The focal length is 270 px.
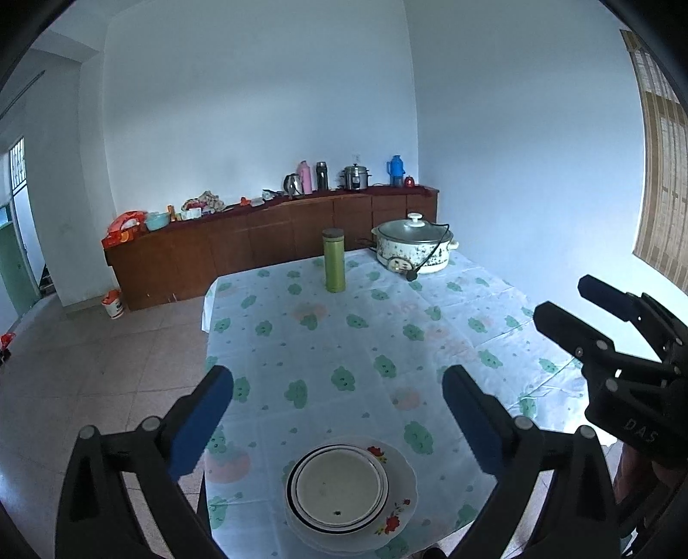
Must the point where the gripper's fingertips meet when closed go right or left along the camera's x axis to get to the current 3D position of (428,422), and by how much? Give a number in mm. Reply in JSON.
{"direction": "right", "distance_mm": 163}

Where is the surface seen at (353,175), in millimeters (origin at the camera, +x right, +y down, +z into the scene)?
(161, -1169, 2395)

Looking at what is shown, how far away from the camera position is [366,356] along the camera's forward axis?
0.57 meters

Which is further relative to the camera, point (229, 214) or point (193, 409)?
point (229, 214)

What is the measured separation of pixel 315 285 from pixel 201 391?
2.502ft

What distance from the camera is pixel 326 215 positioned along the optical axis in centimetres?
246.1

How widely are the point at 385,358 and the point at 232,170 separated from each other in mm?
2551

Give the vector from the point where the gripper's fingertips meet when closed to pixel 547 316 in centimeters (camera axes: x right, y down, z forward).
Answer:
(11.6, -2.3, -2.0)

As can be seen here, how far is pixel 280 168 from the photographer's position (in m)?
2.46

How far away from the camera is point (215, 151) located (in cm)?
218.0

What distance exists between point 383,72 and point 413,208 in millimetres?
1684

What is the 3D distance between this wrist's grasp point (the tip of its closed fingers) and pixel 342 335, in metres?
0.51

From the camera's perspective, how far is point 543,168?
4.200ft

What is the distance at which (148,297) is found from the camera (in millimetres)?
2304

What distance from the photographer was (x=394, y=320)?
0.67 metres

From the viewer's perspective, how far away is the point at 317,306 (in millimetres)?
745

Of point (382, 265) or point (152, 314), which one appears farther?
point (152, 314)

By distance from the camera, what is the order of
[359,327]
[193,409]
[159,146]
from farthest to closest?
1. [159,146]
2. [359,327]
3. [193,409]

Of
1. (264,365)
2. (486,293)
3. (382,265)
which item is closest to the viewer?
(264,365)

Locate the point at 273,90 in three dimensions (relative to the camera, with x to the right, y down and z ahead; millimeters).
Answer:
(-642, -2067, 2014)

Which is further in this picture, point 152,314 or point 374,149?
point 374,149

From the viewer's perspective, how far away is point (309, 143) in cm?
240.6

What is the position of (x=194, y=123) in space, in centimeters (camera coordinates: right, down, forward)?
(-144.1, -173.0, 195.3)

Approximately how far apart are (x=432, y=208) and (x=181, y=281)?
110.16 inches

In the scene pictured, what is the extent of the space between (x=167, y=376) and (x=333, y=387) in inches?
64.59

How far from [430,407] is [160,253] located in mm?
2626

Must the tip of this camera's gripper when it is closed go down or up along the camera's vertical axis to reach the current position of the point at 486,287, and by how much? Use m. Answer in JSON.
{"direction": "up", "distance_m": 0.057}
